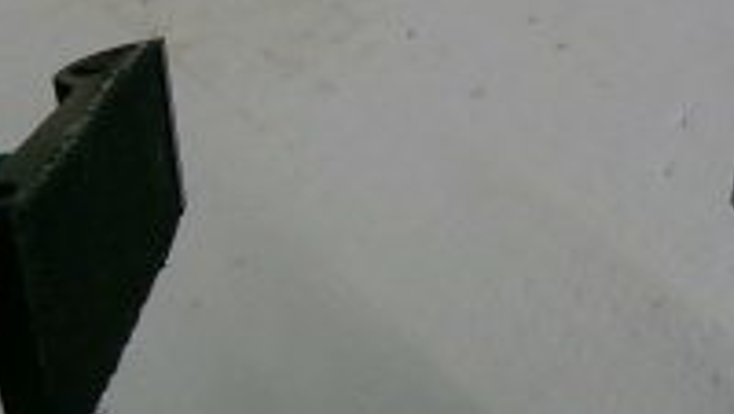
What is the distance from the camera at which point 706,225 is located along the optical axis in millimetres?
187

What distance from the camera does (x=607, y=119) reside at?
8.29 inches

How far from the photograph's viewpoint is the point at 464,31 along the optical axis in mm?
235

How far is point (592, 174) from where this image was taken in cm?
19.9

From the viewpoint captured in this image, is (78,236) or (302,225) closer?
(78,236)

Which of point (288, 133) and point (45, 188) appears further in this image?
point (288, 133)

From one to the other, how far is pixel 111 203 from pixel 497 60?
15.7cm

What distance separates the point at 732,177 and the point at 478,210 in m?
0.065

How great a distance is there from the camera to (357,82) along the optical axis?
0.223m

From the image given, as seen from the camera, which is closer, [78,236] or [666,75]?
[78,236]

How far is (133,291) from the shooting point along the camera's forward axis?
0.322ft

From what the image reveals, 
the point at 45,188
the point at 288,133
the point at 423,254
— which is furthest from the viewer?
the point at 288,133

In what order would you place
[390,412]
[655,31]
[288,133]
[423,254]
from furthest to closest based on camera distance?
[655,31] → [288,133] → [423,254] → [390,412]

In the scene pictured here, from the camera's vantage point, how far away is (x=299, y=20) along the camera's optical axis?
24.1 centimetres

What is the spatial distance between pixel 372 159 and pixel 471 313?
5.0cm

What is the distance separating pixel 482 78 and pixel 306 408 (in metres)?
0.106

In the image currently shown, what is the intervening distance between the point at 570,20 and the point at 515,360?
4.60 inches

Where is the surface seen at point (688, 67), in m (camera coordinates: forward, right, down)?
(0.222, 0.092, -0.040)

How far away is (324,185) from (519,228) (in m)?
0.049

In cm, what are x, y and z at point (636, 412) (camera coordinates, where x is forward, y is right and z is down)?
(16.0, 5.3, 4.0)

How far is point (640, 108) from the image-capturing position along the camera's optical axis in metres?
0.213

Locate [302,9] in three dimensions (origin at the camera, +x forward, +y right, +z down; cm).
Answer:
(24.5, -2.0, -6.2)

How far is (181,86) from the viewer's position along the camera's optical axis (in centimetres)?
22.4
